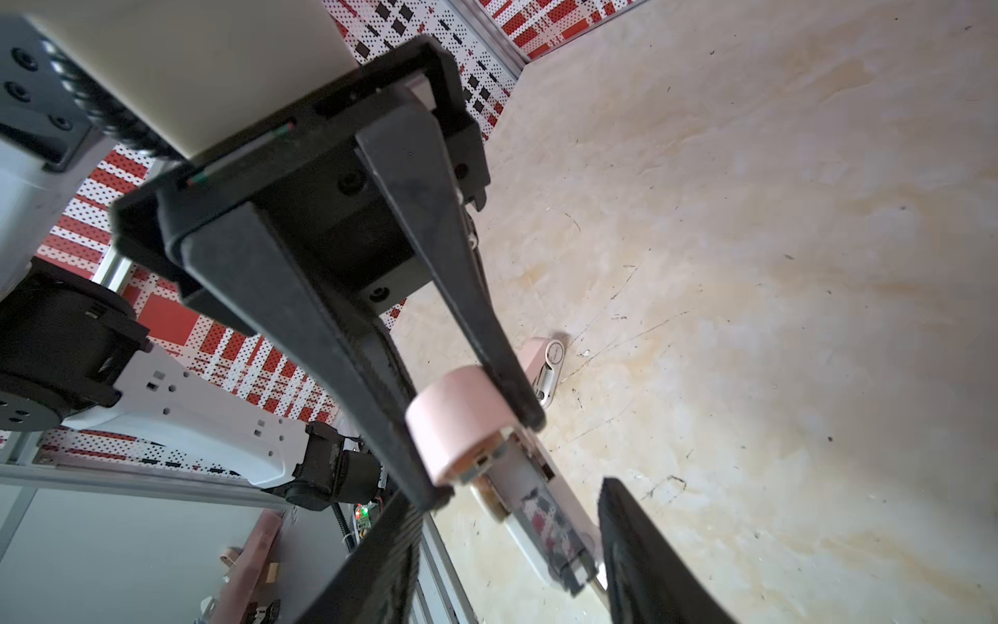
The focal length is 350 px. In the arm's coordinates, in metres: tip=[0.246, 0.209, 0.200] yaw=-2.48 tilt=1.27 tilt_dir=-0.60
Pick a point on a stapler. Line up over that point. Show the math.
Stapler: pixel (458, 427)
Going straight down, the gripper lands at: (502, 504)
Error right in the image: about 0.018 m (measured in the arm's xy plane; from this camera angle, the point appears left of the landing spot)
Error up in the image: about 0.006 m
Image right, in the arm's axes = (cos(yaw), sin(yaw)) = (cos(-2.48), sin(-2.48)) = (-0.789, -0.614)
Image up, in the arm's axes = (-sin(yaw), cos(yaw)) = (0.614, -0.789)
Move = error right * image right + error up * image up = 0.018 * (-0.789, -0.614) + 0.006 * (0.614, -0.789) = (-0.011, -0.016) m
Goal = tip + move = (0.246, 0.209) + (-0.011, -0.016) = (0.235, 0.193) m
Length of the move = sqrt((-0.011)^2 + (-0.016)^2) = 0.019 m
Already lined up (within 0.02 m)? 0.019 < 0.02, so yes
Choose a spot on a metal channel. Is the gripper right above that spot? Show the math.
Metal channel: pixel (545, 519)
Going straight down, the gripper lands at: (502, 504)
Error right in the image: about 0.014 m
Error up in the image: about -0.005 m
Image right, in the arm's axes = (cos(yaw), sin(yaw)) = (cos(-2.48), sin(-2.48)) = (-0.789, -0.614)
Image up, in the arm's axes = (-sin(yaw), cos(yaw)) = (0.614, -0.789)
Move = error right * image right + error up * image up = 0.014 * (-0.789, -0.614) + (-0.005) * (0.614, -0.789) = (-0.014, -0.005) m
Goal = tip + move = (0.246, 0.209) + (-0.014, -0.005) = (0.232, 0.204) m
Length of the move = sqrt((-0.014)^2 + (-0.005)^2) = 0.015 m
Lined up (within 0.02 m)? 0.015 < 0.02, so yes
